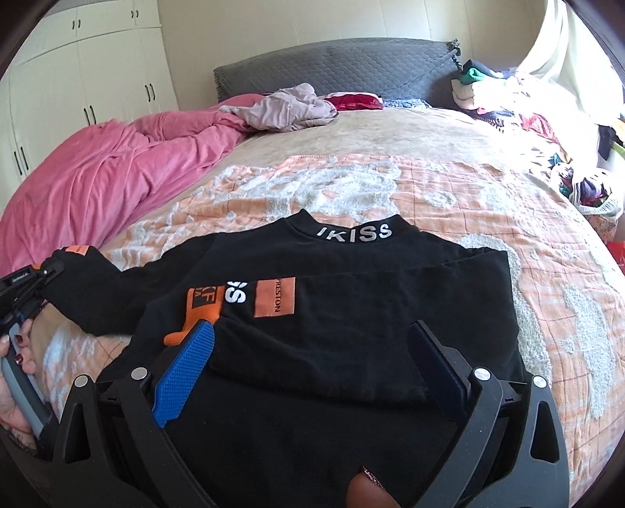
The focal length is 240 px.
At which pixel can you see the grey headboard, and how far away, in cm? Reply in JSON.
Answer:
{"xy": [332, 67], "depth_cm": 148.2}

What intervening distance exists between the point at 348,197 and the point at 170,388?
379 mm

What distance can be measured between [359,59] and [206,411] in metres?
2.139

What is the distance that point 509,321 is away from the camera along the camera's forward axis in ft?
0.516

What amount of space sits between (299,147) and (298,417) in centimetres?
76.1

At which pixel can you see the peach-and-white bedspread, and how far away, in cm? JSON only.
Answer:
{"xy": [488, 188], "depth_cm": 37.2}

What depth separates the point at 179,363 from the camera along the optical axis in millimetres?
75

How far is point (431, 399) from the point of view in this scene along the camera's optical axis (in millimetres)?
134

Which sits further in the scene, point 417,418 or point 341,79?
point 341,79

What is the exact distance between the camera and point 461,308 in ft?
0.631

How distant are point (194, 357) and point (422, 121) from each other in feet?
4.020

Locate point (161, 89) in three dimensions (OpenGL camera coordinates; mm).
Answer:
(-1686, 1885, -1821)

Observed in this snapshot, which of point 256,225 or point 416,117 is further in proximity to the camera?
point 416,117

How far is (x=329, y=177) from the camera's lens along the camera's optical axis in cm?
47.2

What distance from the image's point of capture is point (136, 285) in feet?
0.932

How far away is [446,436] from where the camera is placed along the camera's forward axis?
0.111 m

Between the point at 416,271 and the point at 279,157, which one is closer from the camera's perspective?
the point at 416,271

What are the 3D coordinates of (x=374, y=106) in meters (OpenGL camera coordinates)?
(0.407, 0.965, -1.290)

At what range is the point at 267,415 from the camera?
5.74 inches
